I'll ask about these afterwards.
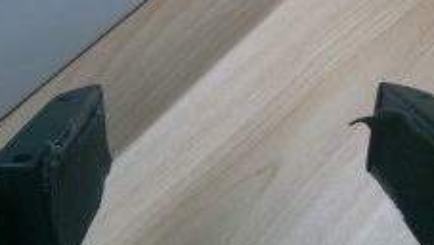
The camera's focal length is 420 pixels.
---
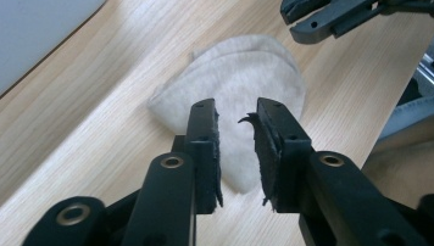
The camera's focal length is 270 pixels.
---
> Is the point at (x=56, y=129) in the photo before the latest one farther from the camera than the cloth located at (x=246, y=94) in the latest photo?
Nope.
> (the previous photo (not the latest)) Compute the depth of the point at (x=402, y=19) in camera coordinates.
Around 0.207 m.
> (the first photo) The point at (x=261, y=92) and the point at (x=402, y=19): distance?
Around 0.085 m.
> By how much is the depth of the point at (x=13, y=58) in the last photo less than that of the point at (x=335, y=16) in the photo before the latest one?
0.043 m.
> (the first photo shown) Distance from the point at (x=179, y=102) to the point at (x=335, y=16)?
Around 0.089 m.
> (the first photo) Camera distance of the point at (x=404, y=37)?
Around 0.204 m.
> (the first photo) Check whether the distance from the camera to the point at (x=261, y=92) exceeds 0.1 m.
Yep.
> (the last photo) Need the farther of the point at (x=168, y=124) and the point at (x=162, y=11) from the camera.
The point at (x=162, y=11).
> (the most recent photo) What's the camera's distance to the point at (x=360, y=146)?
Around 0.207 m.
